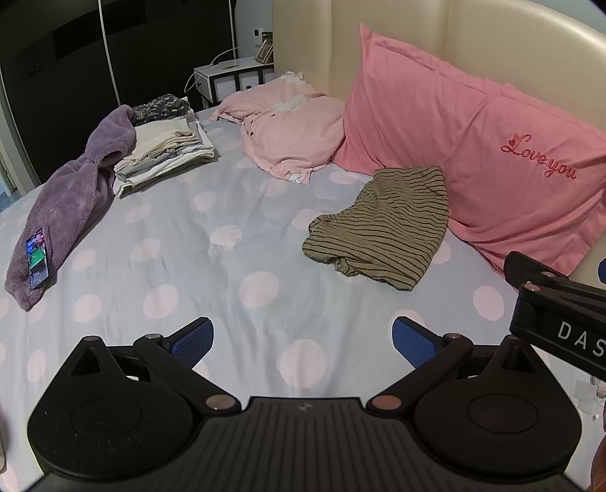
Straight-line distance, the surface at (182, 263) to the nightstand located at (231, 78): 45.4 inches.
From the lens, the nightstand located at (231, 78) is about 47.7 inches away.
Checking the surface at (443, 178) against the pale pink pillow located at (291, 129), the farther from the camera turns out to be the pale pink pillow located at (291, 129).
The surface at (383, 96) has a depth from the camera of 23.5 inches.
